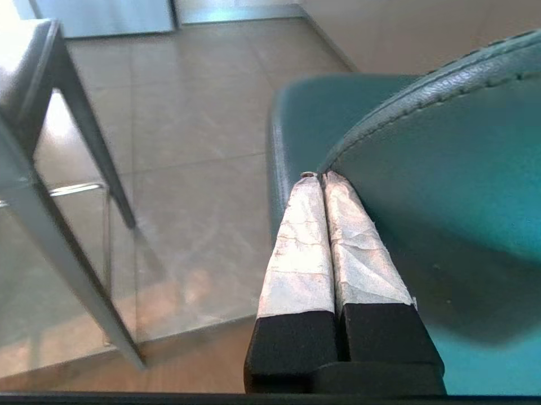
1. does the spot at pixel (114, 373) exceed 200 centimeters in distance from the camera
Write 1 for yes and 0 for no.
0
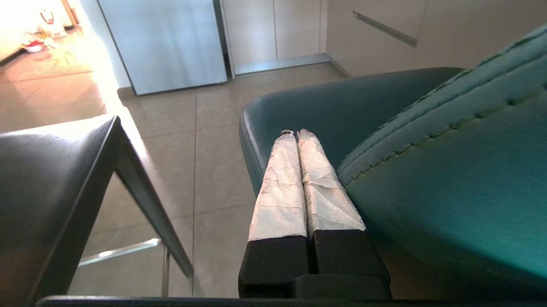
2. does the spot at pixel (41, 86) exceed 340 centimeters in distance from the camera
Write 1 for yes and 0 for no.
0
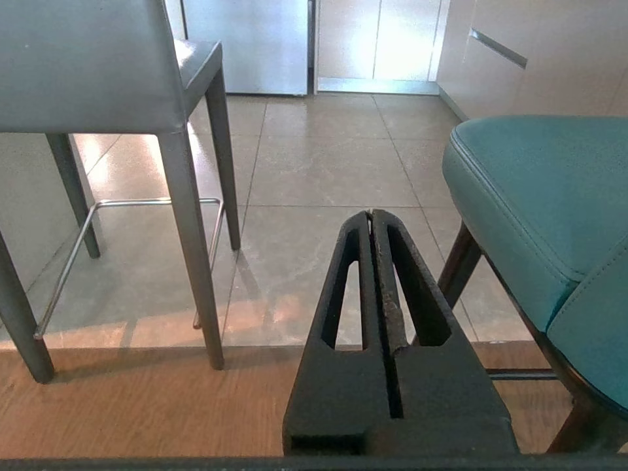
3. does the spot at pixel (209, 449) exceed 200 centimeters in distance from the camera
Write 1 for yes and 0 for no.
0
